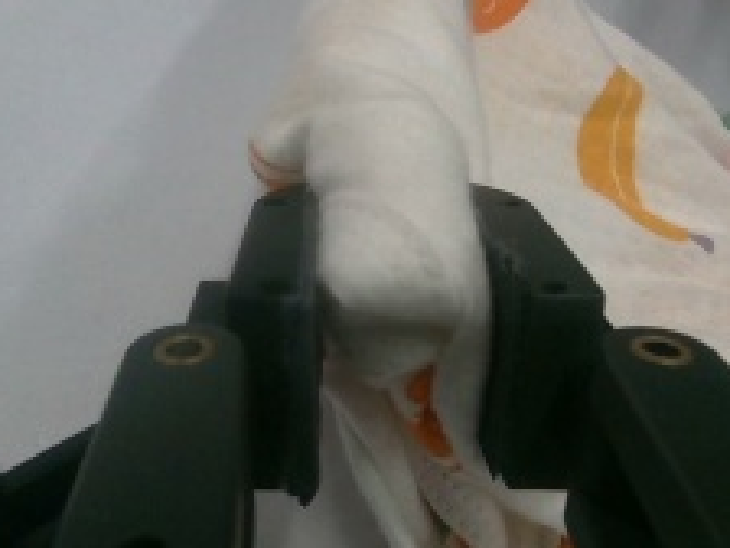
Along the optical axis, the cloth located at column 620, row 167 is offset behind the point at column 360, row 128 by 3.5cm.
